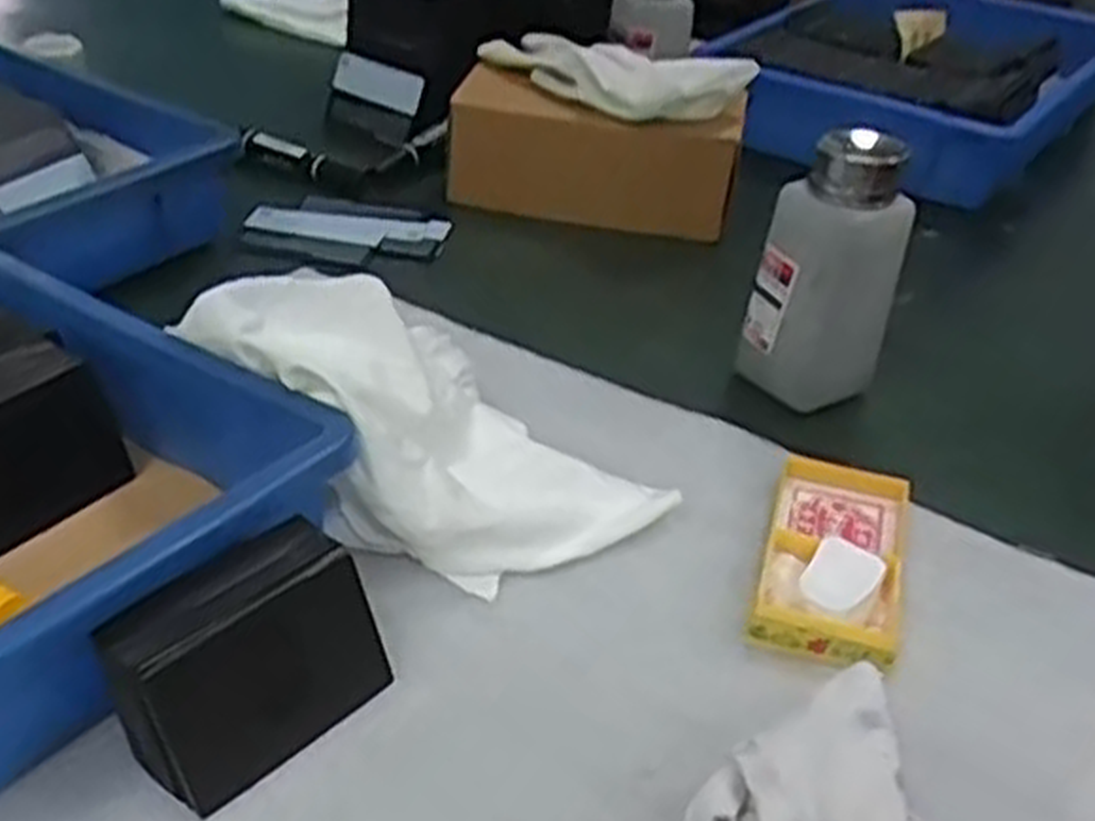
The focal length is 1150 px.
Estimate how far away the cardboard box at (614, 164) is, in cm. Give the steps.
Opposite edges: (448, 135), (735, 169)
True size ≈ 18.3 cm
Size in the image = √((735 − 448)² + (169 − 135)²) = 289 px
Depth = focal length × true size ÷ size in the image = 1150 × 18.3 ÷ 289 = 72.8 cm
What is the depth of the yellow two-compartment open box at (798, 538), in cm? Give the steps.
Opposite edges: (859, 469), (817, 659)
True size ≈ 7.8 cm
Size in the image = √((859 − 817)² + (659 − 469)²) = 195 px
Depth = focal length × true size ÷ size in the image = 1150 × 7.8 ÷ 195 = 46.0 cm
